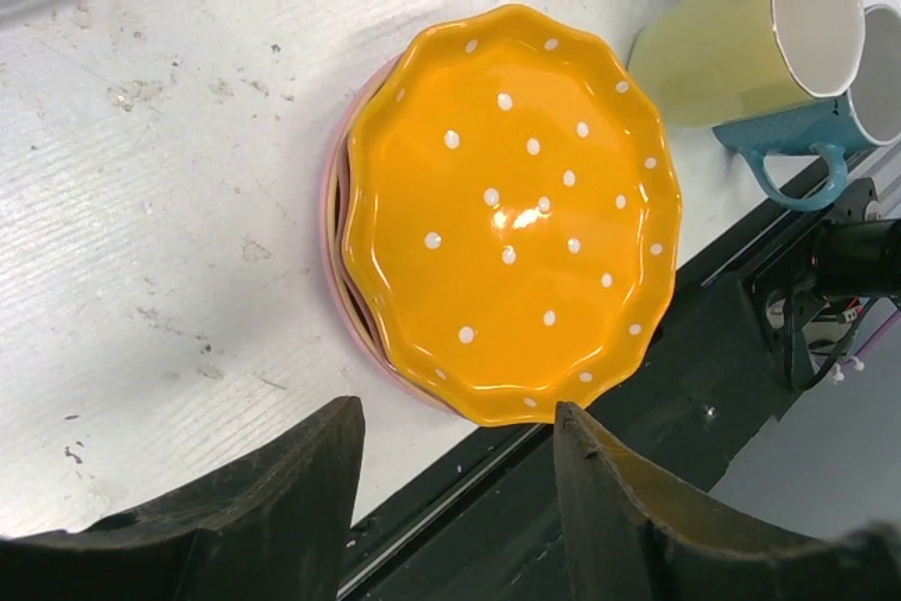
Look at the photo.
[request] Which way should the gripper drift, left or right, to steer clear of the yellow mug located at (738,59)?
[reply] Left.
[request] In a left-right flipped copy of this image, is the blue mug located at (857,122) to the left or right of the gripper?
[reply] Left.
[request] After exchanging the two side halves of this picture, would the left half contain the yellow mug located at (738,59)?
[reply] Yes.
